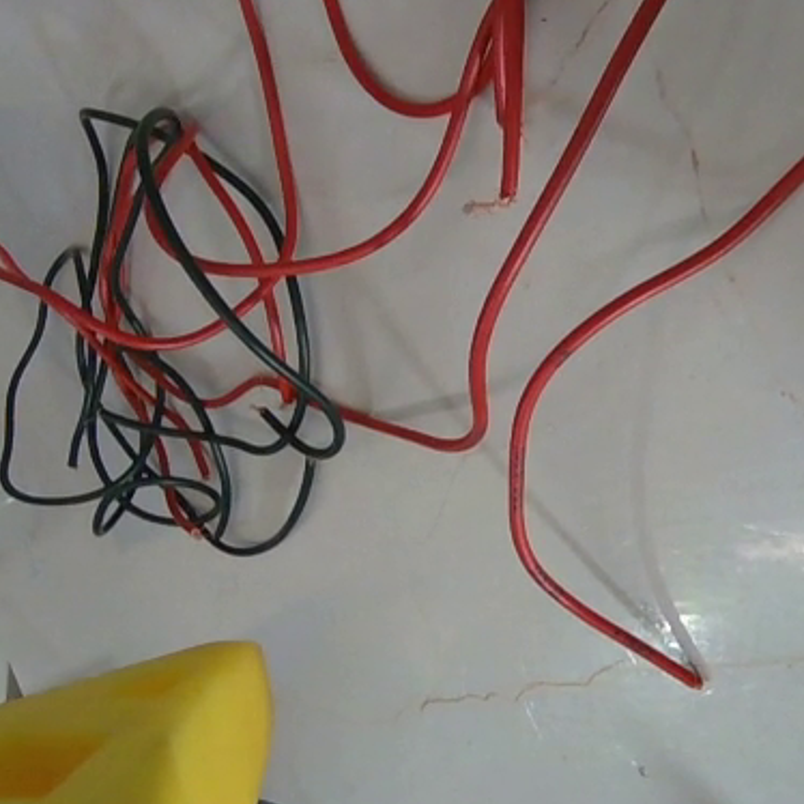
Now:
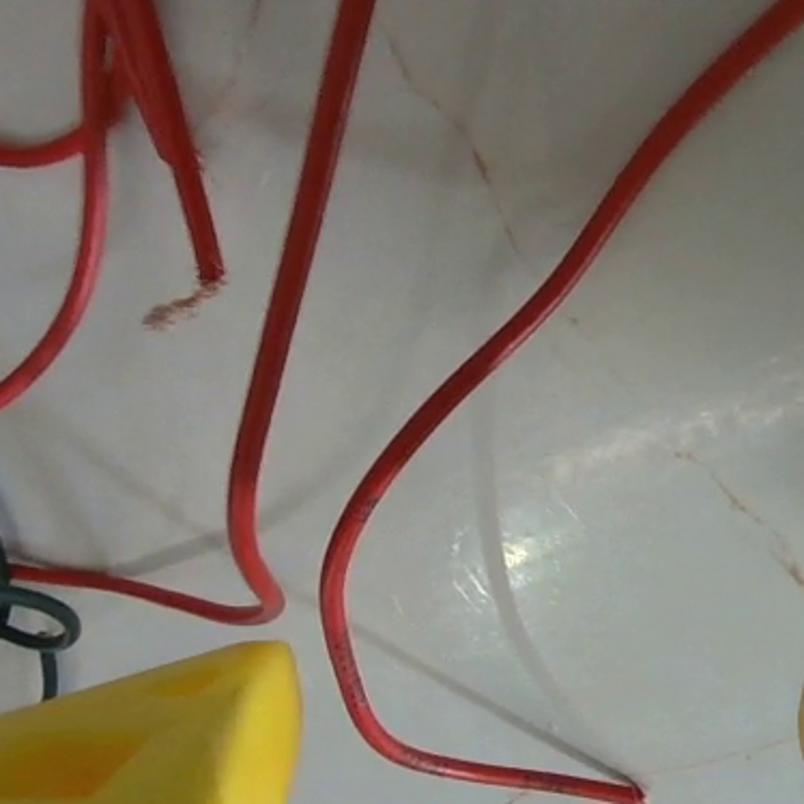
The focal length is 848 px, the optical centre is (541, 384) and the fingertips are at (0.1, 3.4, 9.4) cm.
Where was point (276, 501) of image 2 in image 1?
[498, 377]
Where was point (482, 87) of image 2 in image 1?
[706, 109]
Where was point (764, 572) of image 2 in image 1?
out of view
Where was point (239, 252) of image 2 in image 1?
[527, 186]
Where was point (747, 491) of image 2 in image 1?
out of view
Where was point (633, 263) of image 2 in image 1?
[780, 241]
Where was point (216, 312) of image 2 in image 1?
[503, 215]
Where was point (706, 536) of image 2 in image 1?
[790, 463]
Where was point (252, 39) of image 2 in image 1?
[573, 57]
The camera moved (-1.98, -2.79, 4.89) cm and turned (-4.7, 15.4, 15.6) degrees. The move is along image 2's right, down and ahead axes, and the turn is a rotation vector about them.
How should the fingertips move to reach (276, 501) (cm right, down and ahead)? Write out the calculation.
Same point in image 1: (498, 377)
Lens distortion: small
Without the rotation = (498, 377) rotated by (4.7, -15.4, -15.6) degrees = (253, 350)
Parallax in y = 350 − 501 = -151 px
Pixels from centre = 350 − 384 = -34 px
Depth = (focal length × move down − pixels from centre × move ahead) / parallax = (848 × (-2.79) − (-34) × 4.89) / (-151) = (-2365.92 − (-166.26)) / (-151) = -2199.66 / (-151) = 14.6 cm
Right of the camera = (x − centre x) × depth / focal length = (276 − 541) × 14.6 / 848 = -4.6 cm
Down from the camera = (y − centre y) × depth / focal length = (501 − 384) × 14.6 / 848 = 2.0 cm
From the fingertips = (right, down, depth) − fingertips = (-4.6, 2.0, 14.6) − (0.1, 3.4, 9.4) = (-4.7, -1.4, 5.2) cm
Would closing now pinch that exact spot? no
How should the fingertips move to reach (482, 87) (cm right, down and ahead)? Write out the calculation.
Same point in image 1: (706, 109)
Lens distortion: small
Without the rotation = (706, 109) rotated by (4.7, -15.4, -15.6) degrees = (388, 27)
Parallax in x = 388 − 482 = -94 px
Pixels from centre = 388 − 541 = -153 px
Depth = (focal length × move right − pixels from centre × move ahead) / parallax = (848 × (-1.98) − (-153) × 4.89) / (-94) = (-1679.04 − (-748.17)) / (-94) = -930.87 / (-94) = 9.9 cm
Right of the camera = (x − centre x) × depth / focal length = (482 − 541) × 9.9 / 848 = -0.7 cm
Down from the camera = (y − centre y) × depth / focal length = (87 − 384) × 9.9 / 848 = -3.5 cm
From the fingertips = (right, down, depth) − fingertips = (-0.7, -3.5, 9.9) − (0.1, 3.4, 9.4) = (-0.8, -6.9, 0.5) cm
Would closing now pinch that exact spot? no
